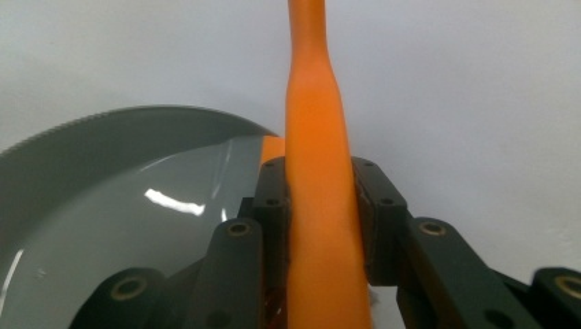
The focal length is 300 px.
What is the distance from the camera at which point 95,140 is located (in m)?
0.164

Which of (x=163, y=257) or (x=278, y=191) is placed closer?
(x=278, y=191)

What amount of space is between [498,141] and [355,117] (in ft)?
0.288

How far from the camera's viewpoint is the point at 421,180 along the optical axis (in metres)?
0.168

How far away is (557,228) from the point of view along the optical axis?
0.150 meters

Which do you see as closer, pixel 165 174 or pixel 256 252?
pixel 256 252

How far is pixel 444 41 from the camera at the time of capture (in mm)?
238

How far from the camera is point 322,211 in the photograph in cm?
8.5

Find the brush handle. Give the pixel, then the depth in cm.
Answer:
(315, 170), 9.3 cm

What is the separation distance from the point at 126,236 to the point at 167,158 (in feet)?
0.158

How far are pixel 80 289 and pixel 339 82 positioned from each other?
194mm

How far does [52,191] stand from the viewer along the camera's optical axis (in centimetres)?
15.0

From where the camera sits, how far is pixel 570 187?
0.163m

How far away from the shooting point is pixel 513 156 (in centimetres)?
17.5

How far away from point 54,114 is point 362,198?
0.741 ft

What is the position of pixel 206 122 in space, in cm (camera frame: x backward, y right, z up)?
(-18.3, -5.2, 2.5)

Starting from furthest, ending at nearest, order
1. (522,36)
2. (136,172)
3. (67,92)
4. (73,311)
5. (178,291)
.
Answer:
(522,36)
(67,92)
(136,172)
(73,311)
(178,291)

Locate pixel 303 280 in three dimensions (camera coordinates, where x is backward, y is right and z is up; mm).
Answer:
(-76, 3, -30)
